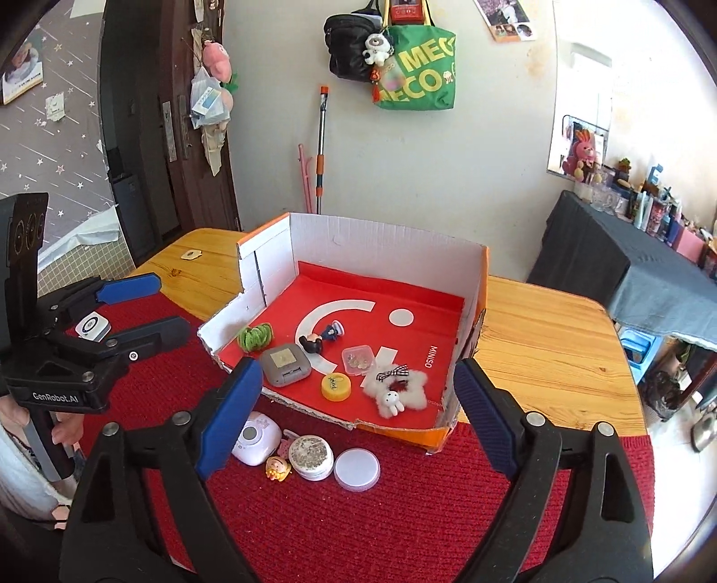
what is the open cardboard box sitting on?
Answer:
a wooden table partly covered by a red cloth
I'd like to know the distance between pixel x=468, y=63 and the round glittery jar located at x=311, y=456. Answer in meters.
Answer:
1.176 meters
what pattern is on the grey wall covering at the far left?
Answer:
it has small white stars and streaks scattered over it.
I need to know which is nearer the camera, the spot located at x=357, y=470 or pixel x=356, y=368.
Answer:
The spot located at x=357, y=470
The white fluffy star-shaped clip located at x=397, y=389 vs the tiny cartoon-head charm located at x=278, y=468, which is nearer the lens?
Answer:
The tiny cartoon-head charm
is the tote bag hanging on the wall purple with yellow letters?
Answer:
no, the bag with yellow letters is green.
